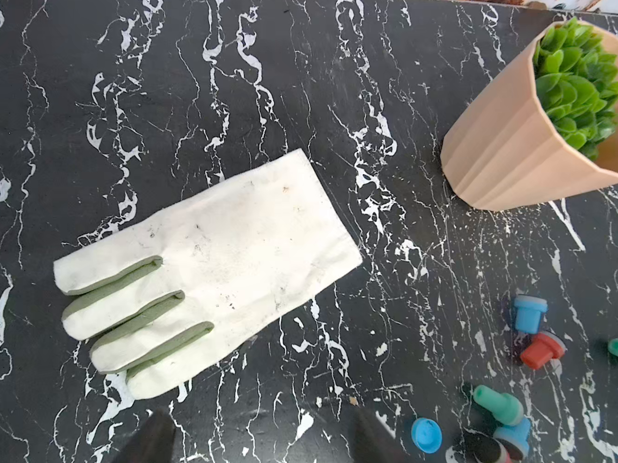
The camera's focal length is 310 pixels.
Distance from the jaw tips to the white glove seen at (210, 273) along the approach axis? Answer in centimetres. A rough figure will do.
Roughly 18 centimetres
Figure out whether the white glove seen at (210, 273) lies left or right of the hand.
Left
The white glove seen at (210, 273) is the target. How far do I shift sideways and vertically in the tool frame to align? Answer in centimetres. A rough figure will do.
5 centimetres left, then 5 centimetres down
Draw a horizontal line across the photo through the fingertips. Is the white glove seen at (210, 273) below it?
No
